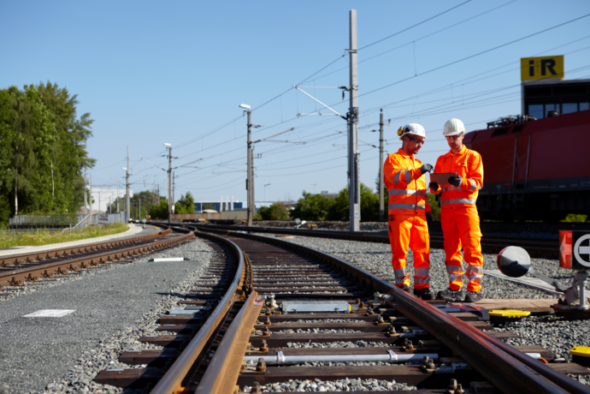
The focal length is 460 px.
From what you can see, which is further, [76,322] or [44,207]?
[44,207]

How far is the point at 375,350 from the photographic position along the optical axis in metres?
2.89

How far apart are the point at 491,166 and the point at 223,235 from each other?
1215 centimetres

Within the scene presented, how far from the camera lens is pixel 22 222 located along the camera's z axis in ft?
120

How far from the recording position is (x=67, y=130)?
177ft

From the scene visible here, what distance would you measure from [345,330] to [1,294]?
4.70m

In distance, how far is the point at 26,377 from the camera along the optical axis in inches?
109

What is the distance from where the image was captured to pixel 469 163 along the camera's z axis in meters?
4.82

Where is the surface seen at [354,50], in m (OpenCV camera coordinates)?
(2.64, -6.47, 20.39)

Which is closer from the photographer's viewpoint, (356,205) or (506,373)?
(506,373)

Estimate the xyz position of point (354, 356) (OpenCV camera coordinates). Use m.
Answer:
(0.36, 0.96, 2.77)

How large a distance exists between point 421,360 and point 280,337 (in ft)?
3.21

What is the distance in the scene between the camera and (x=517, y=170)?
16.7 m

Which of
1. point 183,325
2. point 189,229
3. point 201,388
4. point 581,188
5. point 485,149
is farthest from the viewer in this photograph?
point 189,229

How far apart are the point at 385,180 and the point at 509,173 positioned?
46.5 feet

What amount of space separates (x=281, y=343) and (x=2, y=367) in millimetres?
1808

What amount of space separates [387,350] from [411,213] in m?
2.11

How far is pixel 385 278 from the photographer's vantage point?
562 centimetres

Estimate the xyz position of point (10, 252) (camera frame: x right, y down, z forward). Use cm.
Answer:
(-763, 148, 1232)

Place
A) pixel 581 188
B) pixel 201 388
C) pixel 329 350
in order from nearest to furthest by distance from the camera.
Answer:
pixel 201 388 → pixel 329 350 → pixel 581 188

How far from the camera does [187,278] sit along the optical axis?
279 inches

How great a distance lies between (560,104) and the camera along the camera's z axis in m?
34.4

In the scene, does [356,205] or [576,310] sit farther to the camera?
[356,205]
